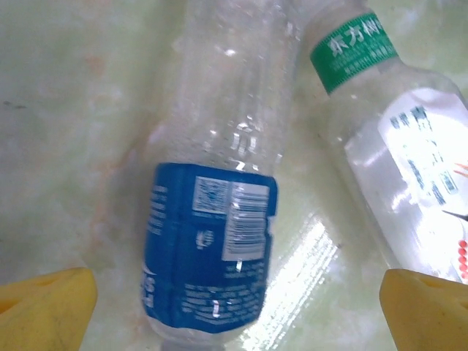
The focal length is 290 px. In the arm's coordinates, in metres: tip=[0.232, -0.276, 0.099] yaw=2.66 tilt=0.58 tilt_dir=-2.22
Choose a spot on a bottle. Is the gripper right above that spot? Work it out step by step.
Bottle: at (215, 193)
Spot straight below the gripper: (231, 251)
Gap right in the image ≈ -0.007 m
Gap up in the image ≈ 0.024 m
Image right, in the arm's axes = (cos(yaw), sin(yaw)) = (cos(2.66), sin(2.66)) = (-0.886, 0.463)
Image up, in the arm's axes = (-sin(yaw), cos(yaw)) = (-0.463, -0.886)
Move = gap right × image right + gap up × image up = -0.007 × (-0.886, 0.463) + 0.024 × (-0.463, -0.886) = (-0.005, -0.025) m
Goal = tip + move = (0.232, -0.276) + (-0.005, -0.025) = (0.227, -0.301) m
Distance to move = √((-0.005)² + (-0.025)²) = 0.025 m
Lined up (within 0.02 m)? 0.025 ≥ 0.02, so no
